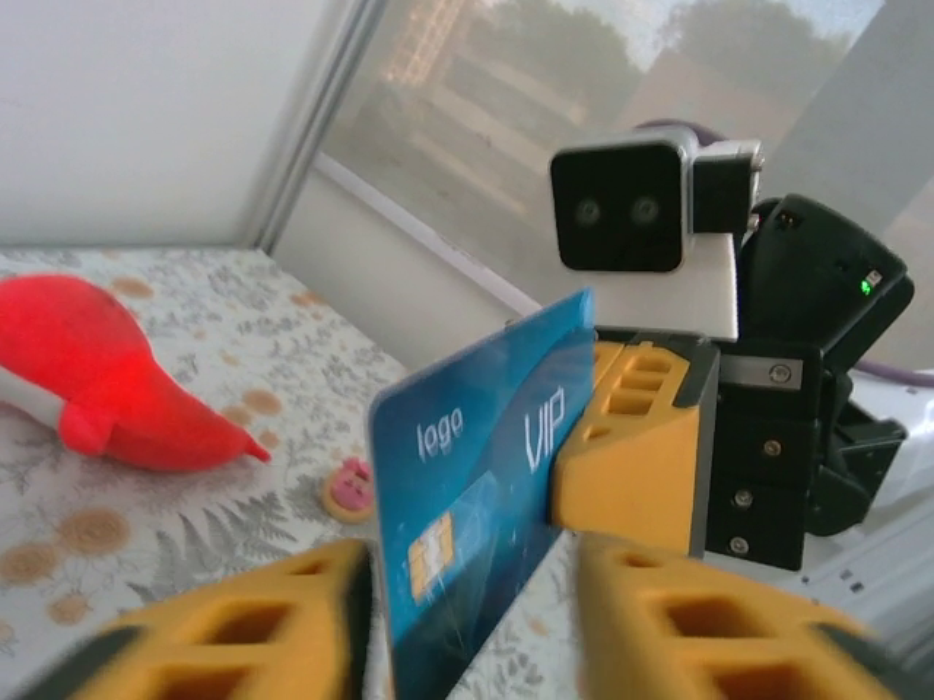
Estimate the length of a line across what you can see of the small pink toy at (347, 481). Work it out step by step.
Physical size ≈ 5.7 cm
Endpoints: (347, 458), (347, 522)
Size in pixels = 522 − 458 = 64 px
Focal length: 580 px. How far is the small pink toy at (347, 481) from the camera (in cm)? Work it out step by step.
Distance from the camera = focal length × physical size / size in pixels = 580 × 5.7 / 64 = 51.7 cm
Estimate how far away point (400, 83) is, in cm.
84.4
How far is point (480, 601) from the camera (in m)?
0.093
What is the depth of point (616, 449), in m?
0.120
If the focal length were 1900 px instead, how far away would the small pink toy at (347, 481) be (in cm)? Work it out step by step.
Distance from the camera = focal length × physical size / size in pixels = 1900 × 5.7 / 64 = 169.2 cm
